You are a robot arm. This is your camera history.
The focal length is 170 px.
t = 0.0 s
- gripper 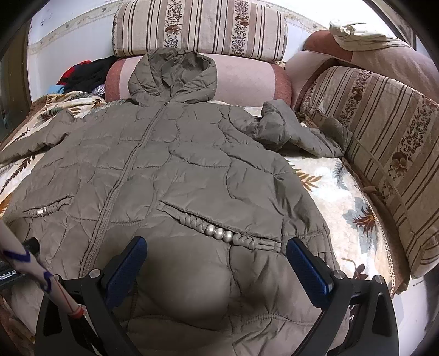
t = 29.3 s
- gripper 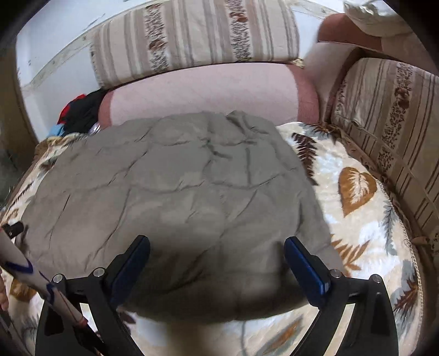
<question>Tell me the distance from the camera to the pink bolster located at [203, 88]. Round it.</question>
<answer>17 in</answer>
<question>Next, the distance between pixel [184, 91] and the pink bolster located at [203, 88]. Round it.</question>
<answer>2 in</answer>
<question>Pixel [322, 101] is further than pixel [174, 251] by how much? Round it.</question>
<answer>12 in</answer>
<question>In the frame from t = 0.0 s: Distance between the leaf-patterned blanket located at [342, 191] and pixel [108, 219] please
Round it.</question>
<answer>16 in</answer>
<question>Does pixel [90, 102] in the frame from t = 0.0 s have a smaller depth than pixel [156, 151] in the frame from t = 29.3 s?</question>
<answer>no</answer>
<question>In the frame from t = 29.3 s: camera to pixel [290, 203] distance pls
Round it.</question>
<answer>6 in</answer>
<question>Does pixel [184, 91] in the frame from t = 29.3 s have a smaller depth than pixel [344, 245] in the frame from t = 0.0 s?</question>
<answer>no</answer>
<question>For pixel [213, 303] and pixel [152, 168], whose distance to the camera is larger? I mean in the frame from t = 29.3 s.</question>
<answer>pixel [152, 168]</answer>
